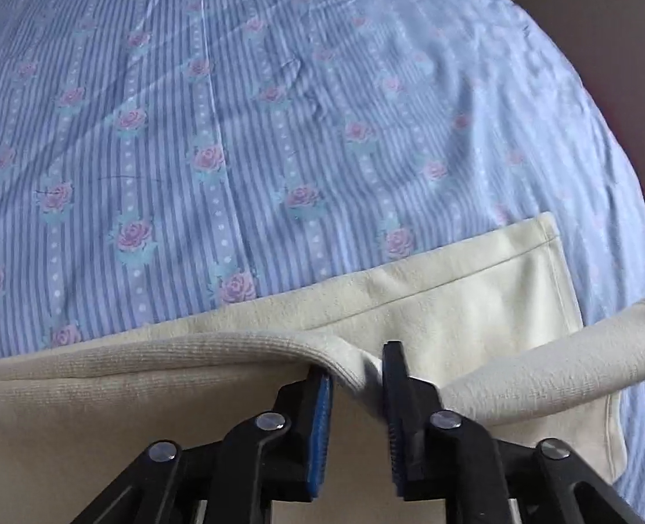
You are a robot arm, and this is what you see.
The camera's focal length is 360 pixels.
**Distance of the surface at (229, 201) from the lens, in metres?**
0.206

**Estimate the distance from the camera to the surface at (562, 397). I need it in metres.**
0.117

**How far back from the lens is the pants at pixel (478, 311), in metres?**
0.227

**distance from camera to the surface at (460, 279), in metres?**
0.230

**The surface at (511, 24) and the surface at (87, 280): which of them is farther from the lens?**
surface at (511, 24)

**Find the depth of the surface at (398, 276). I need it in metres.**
0.218

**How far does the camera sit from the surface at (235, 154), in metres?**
0.217

